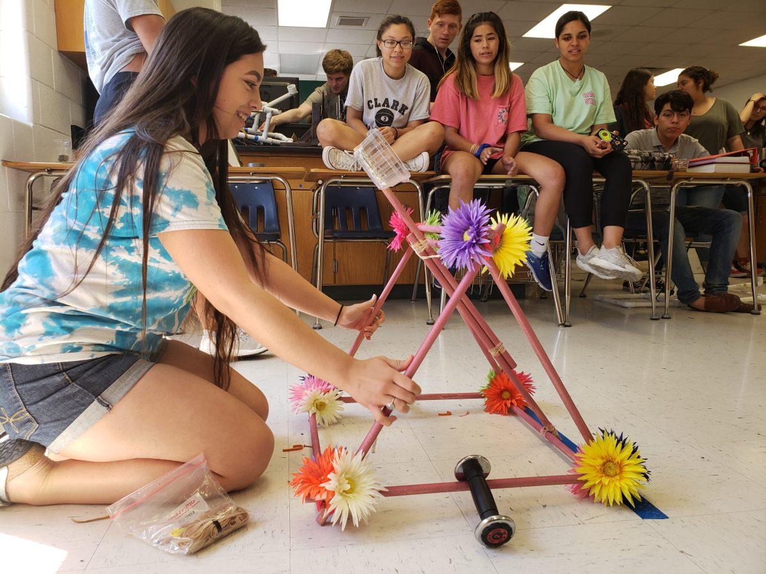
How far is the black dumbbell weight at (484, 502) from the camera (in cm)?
87.3
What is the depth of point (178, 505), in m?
0.914
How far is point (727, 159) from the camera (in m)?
2.979
